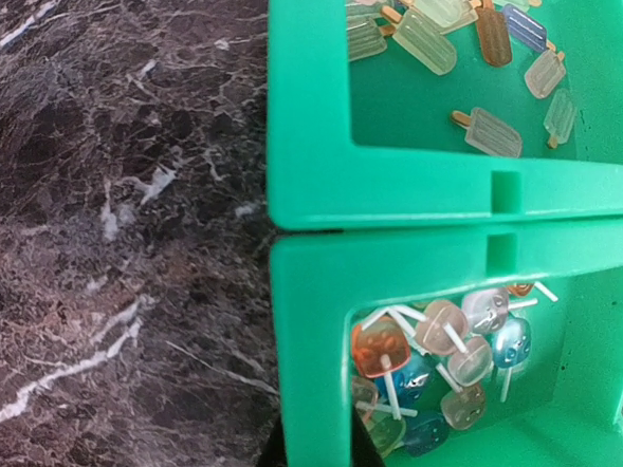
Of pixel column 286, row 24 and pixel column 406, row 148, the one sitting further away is pixel column 406, row 148.
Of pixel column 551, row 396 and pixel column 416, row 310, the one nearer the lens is pixel column 416, row 310.
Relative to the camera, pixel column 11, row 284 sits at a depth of 137 mm.
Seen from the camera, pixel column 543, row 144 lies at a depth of 139 mm.
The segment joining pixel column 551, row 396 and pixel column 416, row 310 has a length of 114 mm.
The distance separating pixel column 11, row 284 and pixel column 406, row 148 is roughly 194 mm.
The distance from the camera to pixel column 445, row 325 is 128 mm.
